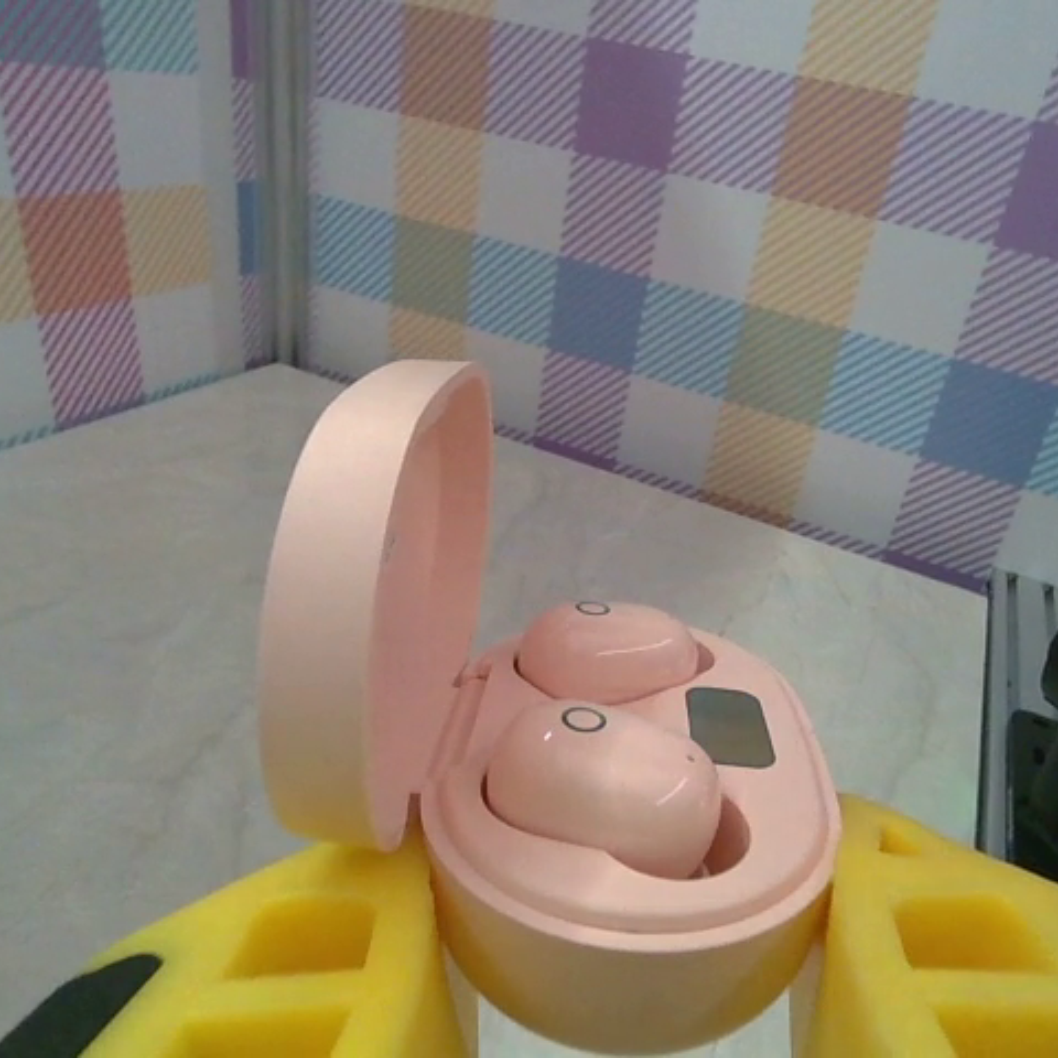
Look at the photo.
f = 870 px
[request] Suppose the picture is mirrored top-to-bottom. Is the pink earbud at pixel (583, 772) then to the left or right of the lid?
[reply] right
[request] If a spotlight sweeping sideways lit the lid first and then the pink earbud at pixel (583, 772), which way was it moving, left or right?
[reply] right
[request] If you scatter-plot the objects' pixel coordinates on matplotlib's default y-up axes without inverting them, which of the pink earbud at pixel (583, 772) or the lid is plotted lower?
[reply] the lid
